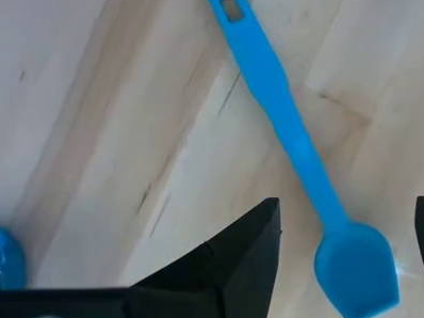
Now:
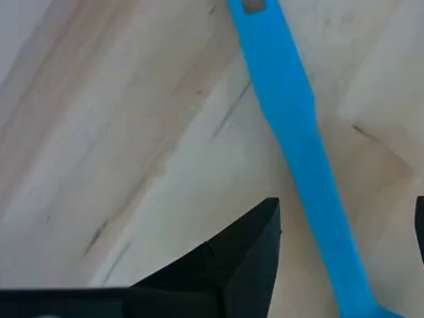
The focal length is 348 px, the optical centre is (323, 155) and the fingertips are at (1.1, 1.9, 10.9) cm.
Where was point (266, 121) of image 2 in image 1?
[256, 100]
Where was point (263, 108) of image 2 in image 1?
[252, 92]
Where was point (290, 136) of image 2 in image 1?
[273, 106]
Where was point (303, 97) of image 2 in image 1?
[279, 81]
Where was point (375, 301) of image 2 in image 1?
[350, 219]
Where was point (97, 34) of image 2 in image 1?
[125, 52]
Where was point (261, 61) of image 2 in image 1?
[245, 56]
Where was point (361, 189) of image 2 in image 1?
[331, 138]
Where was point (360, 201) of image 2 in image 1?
[331, 147]
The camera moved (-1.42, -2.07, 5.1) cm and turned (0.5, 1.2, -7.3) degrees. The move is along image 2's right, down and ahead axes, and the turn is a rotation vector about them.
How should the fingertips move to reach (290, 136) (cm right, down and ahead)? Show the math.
Same point in image 1: (273, 106)
Lens distortion: small
Without the rotation = (273, 106) rotated by (-0.5, -1.2, 7.3) degrees = (272, 103)
Shift in y = 103 - 136 = -33 px
Pixels from centre = 103 - 155 = -52 px
Depth = (focal length * move down - pixels from centre * move ahead) / shift = (348 * (-2.07) - (-52) * 5.1) / (-33) = (-720.36 - (-265.2)) / (-33) = -455.16 / (-33) = 13.8 cm
Right of the camera = (x - centre x) * depth / focal length = (290 - 323) * 13.8 / 348 = -1.3 cm
Down from the camera = (y - centre y) * depth / focal length = (136 - 155) * 13.8 / 348 = -0.8 cm
Offset = (right, down, depth) - fingertips = (-1.3, -0.8, 13.8) - (1.1, 1.9, 10.9) = (-2.4, -2.7, 2.9) cm
If I closed now, would that point be between the fingertips? no
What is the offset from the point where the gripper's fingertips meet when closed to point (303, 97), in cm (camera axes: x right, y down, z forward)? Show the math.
Same point in image 1: (279, 81)
Lens distortion: small
Without the rotation = (279, 81) rotated by (-0.5, -1.2, 7.3) degrees = (281, 79)
Shift in x = 281 - 303 = -22 px
Pixels from centre = 281 - 323 = -42 px
Depth = (focal length * move right - pixels from centre * move ahead) / shift = (348 * (-1.42) - (-42) * 5.1) / (-22) = (-494.16 - (-214.2)) / (-22) = -279.96 / (-22) = 12.7 cm
Right of the camera = (x - centre x) * depth / focal length = (303 - 323) * 12.7 / 348 = -0.7 cm
Down from the camera = (y - centre y) * depth / focal length = (97 - 155) * 12.7 / 348 = -2.1 cm
Offset = (right, down, depth) - fingertips = (-0.7, -2.1, 12.7) - (1.1, 1.9, 10.9) = (-1.8, -4.0, 1.8) cm
If I closed now, would that point be between the fingertips? no
